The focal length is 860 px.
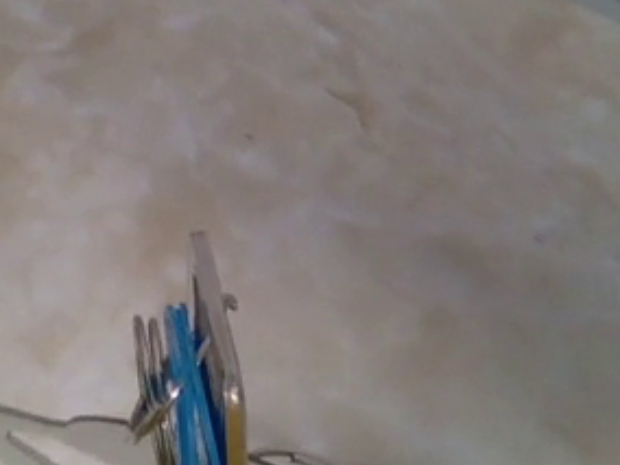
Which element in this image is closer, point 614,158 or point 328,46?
point 614,158

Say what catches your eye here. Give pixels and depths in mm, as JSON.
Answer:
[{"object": "keys", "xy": [195, 398], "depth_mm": 79}]

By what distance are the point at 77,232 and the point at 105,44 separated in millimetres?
104

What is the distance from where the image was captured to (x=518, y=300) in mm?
342

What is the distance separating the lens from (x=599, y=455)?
12.32 inches

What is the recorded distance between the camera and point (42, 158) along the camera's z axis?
14.48 inches

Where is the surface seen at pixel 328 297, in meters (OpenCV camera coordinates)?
(0.007, 0.025, 0.339)

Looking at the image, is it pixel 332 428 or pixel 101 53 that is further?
pixel 101 53

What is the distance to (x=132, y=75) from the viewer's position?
1.290 ft

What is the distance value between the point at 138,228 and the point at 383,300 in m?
0.103

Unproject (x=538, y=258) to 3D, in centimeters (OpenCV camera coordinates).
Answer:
(8.9, 1.0, 35.2)

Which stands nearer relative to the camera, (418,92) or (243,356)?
(243,356)

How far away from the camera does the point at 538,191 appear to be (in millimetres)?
368

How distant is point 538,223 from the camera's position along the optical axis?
1.181 ft

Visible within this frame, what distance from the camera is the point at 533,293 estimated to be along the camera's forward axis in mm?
344

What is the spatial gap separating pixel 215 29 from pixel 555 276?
0.627ft

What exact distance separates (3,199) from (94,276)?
5.8 cm

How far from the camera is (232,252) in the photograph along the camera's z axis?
1.142 ft
